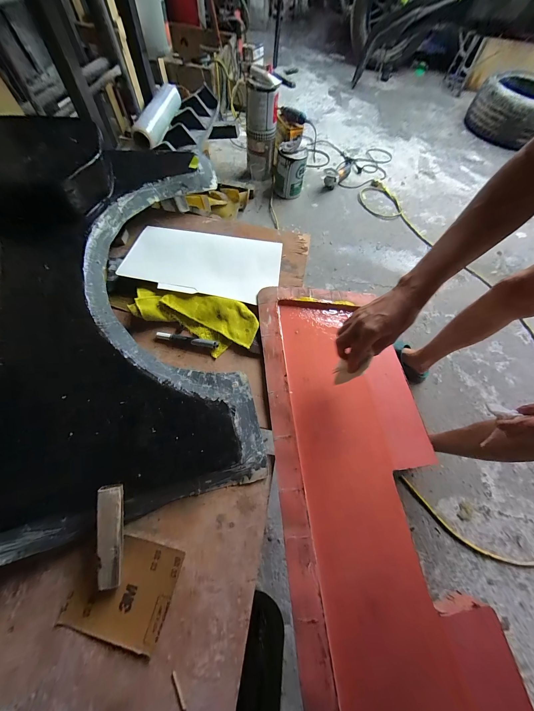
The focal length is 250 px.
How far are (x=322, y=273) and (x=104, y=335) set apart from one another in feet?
3.395

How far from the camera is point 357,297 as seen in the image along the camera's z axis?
583 mm

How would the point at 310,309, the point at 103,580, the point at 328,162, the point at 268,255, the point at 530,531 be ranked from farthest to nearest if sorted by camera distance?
the point at 328,162, the point at 530,531, the point at 268,255, the point at 310,309, the point at 103,580

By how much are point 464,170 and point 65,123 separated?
7.885ft

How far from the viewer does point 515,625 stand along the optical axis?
0.688 meters

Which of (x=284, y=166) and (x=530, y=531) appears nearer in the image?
(x=530, y=531)

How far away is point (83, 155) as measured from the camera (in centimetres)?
51.9

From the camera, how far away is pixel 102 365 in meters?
0.443

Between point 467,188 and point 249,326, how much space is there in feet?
6.917

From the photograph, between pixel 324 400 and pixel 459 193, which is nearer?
pixel 324 400

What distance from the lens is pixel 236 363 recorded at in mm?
521

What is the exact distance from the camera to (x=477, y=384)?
1.010 m

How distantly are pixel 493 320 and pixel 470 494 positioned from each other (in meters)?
0.602

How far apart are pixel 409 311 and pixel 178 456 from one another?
0.423 meters

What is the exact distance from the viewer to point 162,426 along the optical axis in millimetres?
420

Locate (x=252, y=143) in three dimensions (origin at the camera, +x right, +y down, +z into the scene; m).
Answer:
(-0.084, -1.206, 1.407)

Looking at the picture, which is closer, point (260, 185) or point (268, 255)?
point (268, 255)

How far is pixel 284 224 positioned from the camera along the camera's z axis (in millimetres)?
1367

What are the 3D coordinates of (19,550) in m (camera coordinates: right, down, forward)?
(-0.346, 0.274, 0.346)

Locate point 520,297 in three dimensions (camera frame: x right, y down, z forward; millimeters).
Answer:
(577, -133, 563)

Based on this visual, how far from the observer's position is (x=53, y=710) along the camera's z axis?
311mm

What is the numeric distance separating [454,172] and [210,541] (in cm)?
258.7

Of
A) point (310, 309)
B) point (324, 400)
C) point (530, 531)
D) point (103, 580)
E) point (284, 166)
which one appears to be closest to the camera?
point (103, 580)
